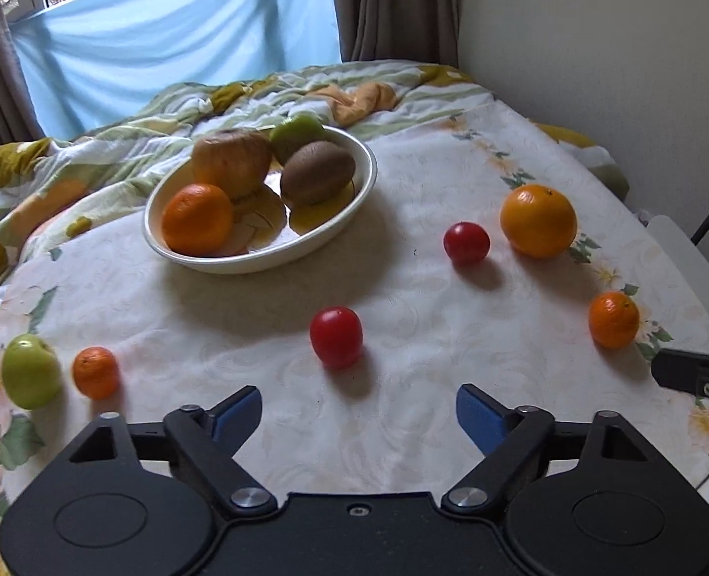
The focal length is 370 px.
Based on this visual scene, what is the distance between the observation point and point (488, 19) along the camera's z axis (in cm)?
90.7

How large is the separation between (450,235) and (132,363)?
0.762 ft

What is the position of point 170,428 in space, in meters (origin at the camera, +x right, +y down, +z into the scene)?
(-0.049, 0.036, 0.083)

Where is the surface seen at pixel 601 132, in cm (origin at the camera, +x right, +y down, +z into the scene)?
(60.1, -39.1, 69.8)

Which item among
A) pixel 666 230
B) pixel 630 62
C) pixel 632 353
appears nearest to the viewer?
pixel 632 353

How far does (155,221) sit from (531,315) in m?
0.289

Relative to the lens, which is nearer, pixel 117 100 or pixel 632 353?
pixel 632 353

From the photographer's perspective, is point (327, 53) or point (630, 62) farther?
point (327, 53)

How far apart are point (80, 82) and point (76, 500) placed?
1.669 meters

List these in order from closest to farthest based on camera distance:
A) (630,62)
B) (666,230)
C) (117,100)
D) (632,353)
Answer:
(632,353), (666,230), (630,62), (117,100)

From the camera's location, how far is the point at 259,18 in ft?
3.655

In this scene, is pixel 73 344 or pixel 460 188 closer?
pixel 73 344

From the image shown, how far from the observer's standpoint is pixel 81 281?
0.272 metres

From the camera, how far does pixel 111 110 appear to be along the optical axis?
1146 mm

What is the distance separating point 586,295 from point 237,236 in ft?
0.866

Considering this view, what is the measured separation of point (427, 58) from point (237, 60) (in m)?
0.750

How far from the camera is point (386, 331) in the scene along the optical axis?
0.219 metres

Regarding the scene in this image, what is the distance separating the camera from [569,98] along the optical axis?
0.753m

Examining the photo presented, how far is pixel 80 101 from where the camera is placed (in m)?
1.055

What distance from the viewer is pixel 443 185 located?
311 mm

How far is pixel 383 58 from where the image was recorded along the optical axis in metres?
1.231

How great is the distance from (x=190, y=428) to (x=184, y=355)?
146 mm

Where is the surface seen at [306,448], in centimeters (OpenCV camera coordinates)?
(-2.5, 8.2, 17.5)
